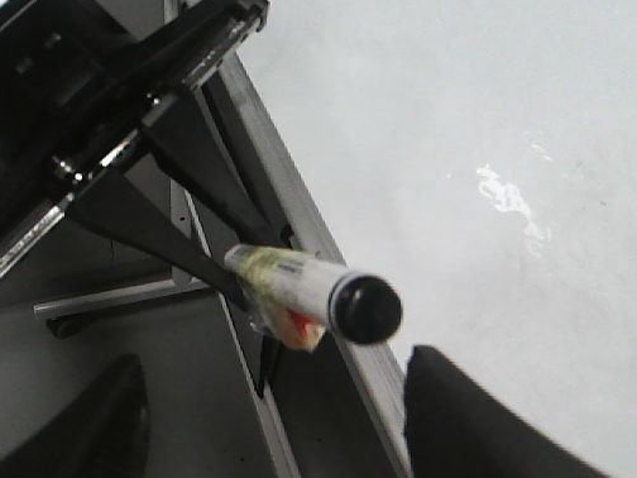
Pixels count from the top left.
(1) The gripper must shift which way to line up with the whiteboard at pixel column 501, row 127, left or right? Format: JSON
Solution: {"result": "right"}
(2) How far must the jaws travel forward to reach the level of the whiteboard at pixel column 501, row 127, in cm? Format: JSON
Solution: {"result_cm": 20.4}
